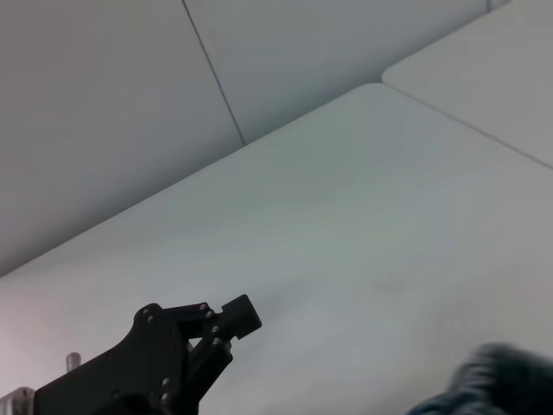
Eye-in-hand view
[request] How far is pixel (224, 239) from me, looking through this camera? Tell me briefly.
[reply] Estimated at 0.552 metres.
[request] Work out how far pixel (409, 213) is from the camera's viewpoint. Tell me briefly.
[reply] About 0.487 metres.
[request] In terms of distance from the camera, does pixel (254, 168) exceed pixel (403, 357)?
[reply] Yes
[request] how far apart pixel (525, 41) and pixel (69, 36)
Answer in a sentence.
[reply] It's about 0.520 metres.
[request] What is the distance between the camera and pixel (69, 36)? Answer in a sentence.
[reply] Its depth is about 0.555 metres.
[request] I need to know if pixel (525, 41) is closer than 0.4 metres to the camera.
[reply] No
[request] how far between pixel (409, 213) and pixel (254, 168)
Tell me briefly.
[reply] approx 0.217 metres
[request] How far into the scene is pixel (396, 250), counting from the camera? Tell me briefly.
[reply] Estimated at 0.459 metres.
